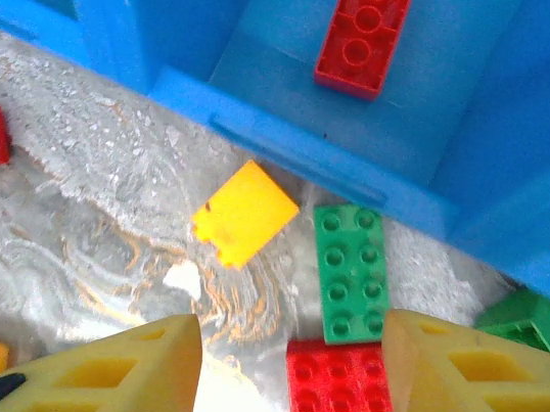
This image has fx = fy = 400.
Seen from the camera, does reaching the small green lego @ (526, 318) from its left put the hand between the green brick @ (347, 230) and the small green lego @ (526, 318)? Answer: yes
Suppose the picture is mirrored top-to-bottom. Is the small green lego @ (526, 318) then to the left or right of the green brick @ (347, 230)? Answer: right
